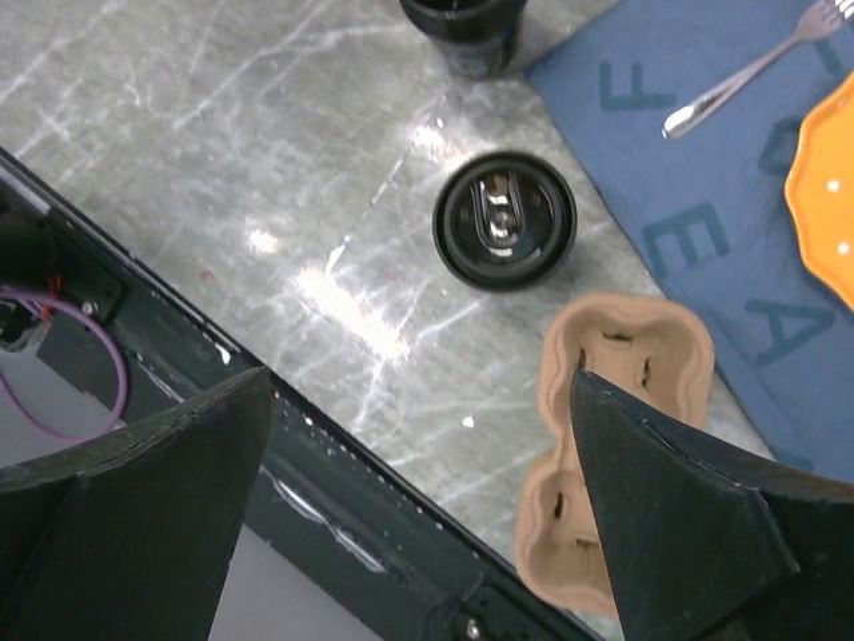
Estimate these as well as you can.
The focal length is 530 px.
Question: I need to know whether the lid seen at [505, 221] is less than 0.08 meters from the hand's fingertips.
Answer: no

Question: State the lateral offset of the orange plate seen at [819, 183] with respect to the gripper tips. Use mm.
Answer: right: 272 millimeters

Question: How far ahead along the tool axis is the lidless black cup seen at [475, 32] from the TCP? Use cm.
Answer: 25.4 centimeters

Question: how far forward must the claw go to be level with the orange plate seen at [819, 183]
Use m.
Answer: 0.226 meters

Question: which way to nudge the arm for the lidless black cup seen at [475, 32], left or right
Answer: right

